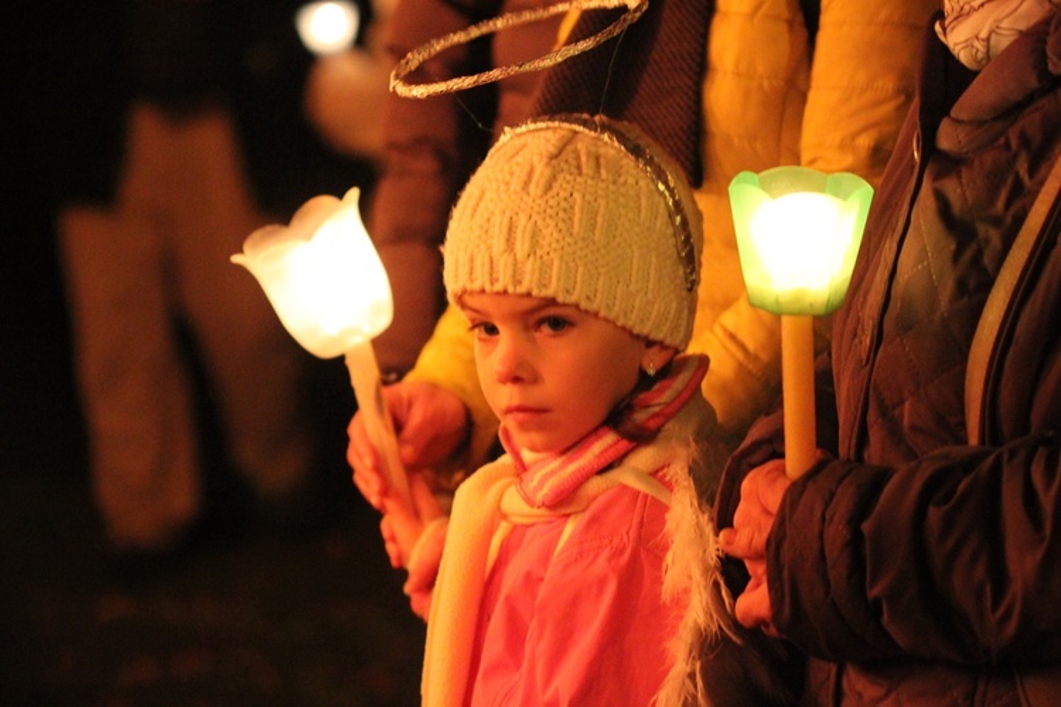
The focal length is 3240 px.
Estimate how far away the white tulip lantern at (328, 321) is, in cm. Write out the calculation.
Edge pixels: (233, 254), (411, 504)
Actual size ≈ 21.5 cm
Size in the image = √((411 − 233)² + (504 − 254)²) = 307 px
Depth = focal length × actual size ÷ size in the image = 3240 × 21.5 ÷ 307 = 226.9 cm
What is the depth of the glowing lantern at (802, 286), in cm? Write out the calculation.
Edge pixels: (855, 174), (788, 475)
Actual size ≈ 19.4 cm
Size in the image = √((855 − 788)² + (475 − 174)²) = 308 px
Depth = focal length × actual size ÷ size in the image = 3240 × 19.4 ÷ 308 = 204.1 cm
